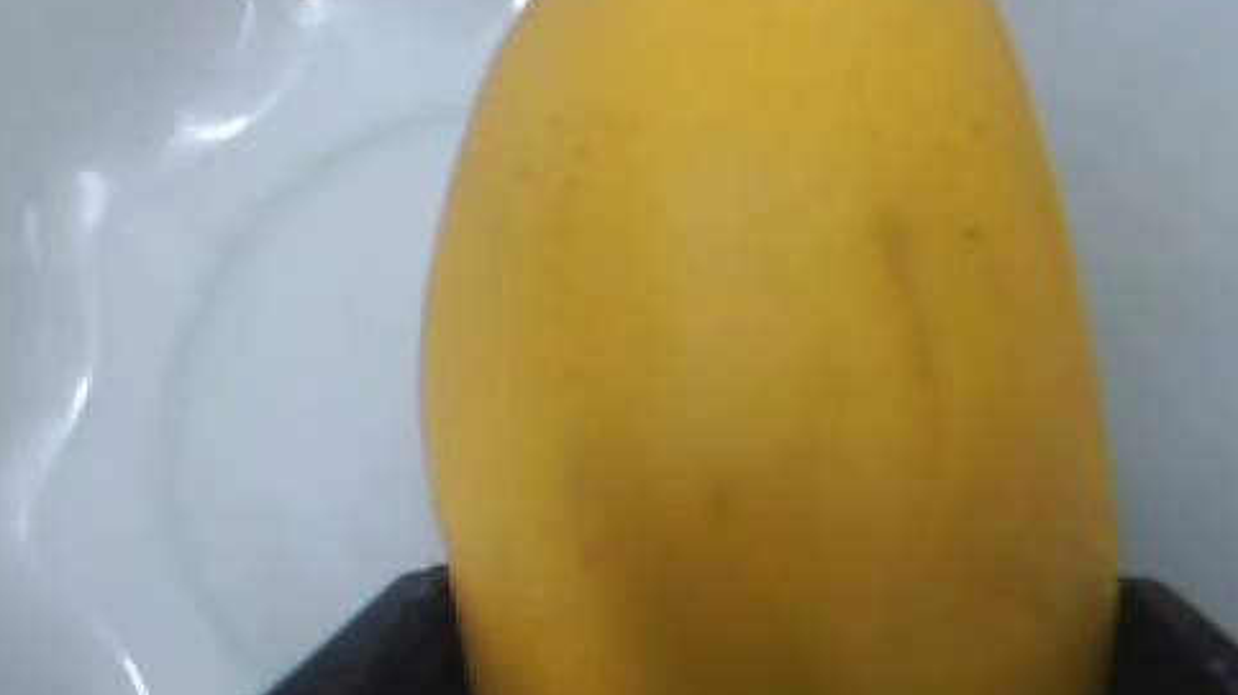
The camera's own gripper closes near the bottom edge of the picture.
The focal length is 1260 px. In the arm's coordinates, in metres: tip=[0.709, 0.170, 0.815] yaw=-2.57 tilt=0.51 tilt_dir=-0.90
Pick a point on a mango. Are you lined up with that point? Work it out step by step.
Mango: at (775, 352)
Going straight down, the gripper lands at: (772, 664)
Error right in the picture ≈ 0.002 m
Error up in the picture ≈ 0.025 m
Picture right, in the arm's axes = (cos(yaw), sin(yaw)) = (cos(-2.57), sin(-2.57)) = (-0.841, -0.541)
Picture up, in the arm's axes = (-sin(yaw), cos(yaw)) = (0.541, -0.841)
Move = error right · picture right + error up · picture up = 0.002 · (-0.841, -0.541) + 0.025 · (0.541, -0.841) = (0.012, -0.022) m
New position = tip + move = (0.709, 0.170) + (0.012, -0.022) = (0.721, 0.148) m
Distance to move = √(0.012² + (-0.022)²) = 0.025 m
Lined up (within 0.02 m)? 0.025 ≥ 0.02, so no
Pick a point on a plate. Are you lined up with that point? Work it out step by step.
Plate: at (214, 175)
Going straight down, the gripper lands at: (772, 664)
Error right in the picture ≈ -0.078 m
Error up in the picture ≈ 0.060 m
Picture right, in the arm's axes = (cos(yaw), sin(yaw)) = (cos(-2.57), sin(-2.57)) = (-0.841, -0.541)
Picture up, in the arm's axes = (-sin(yaw), cos(yaw)) = (0.541, -0.841)
Move = error right · picture right + error up · picture up = -0.078 · (-0.841, -0.541) + 0.060 · (0.541, -0.841) = (0.098, -0.008) m
New position = tip + move = (0.709, 0.170) + (0.098, -0.008) = (0.807, 0.162) m
Distance to move = √(0.098² + (-0.008)²) = 0.098 m
Lined up (within 0.02 m)? 0.098 ≥ 0.02, so no
